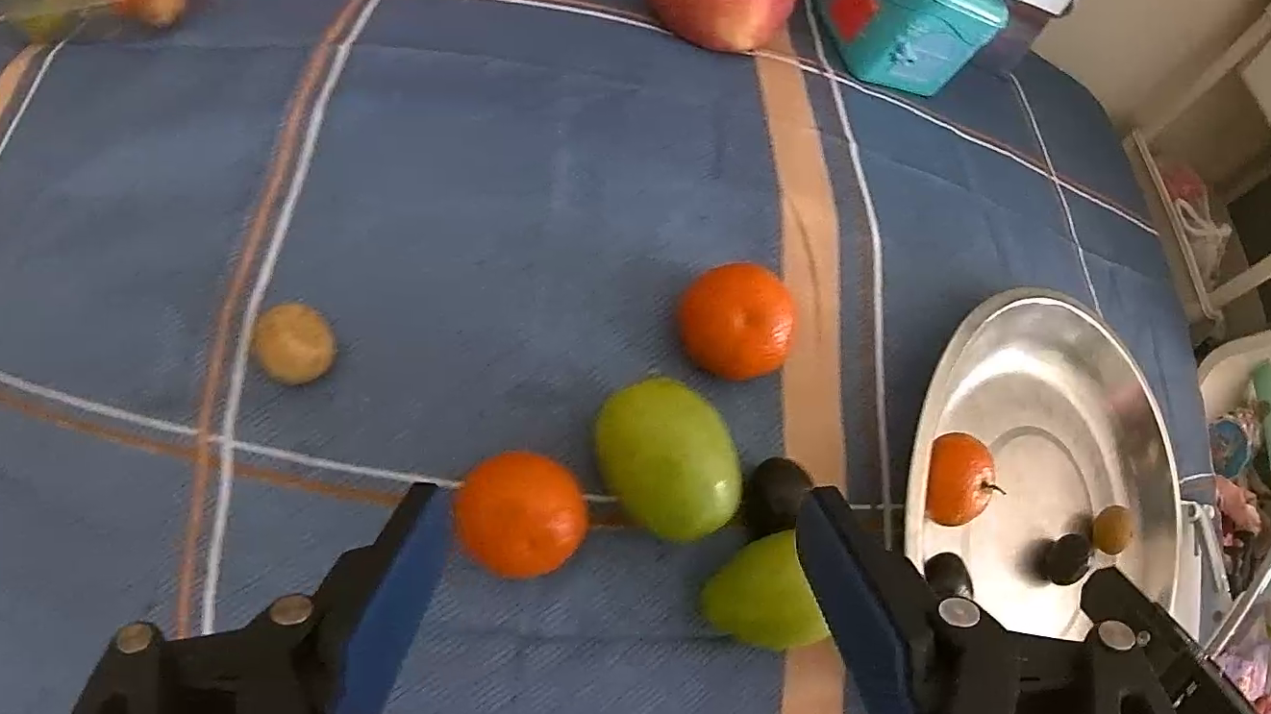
true width of the green fruit at (x=664, y=448) ... 38 mm
the small orange at (x=520, y=513)–the steel bowl at (x=1033, y=375) distance ... 260 mm
